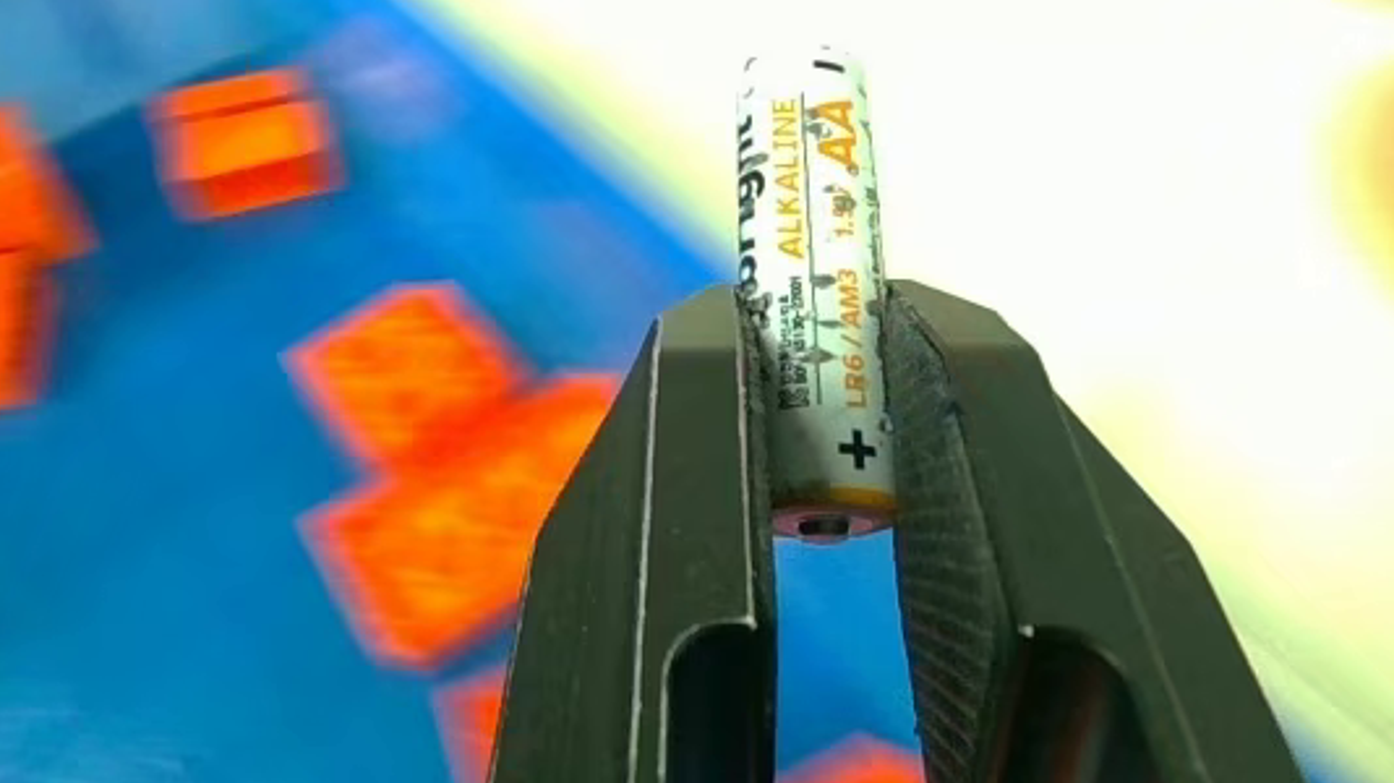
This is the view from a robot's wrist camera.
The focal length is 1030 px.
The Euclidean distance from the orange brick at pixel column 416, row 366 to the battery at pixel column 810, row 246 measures 0.13m.
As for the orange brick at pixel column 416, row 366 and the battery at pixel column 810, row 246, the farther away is the orange brick.
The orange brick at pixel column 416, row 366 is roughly 0.04m across.
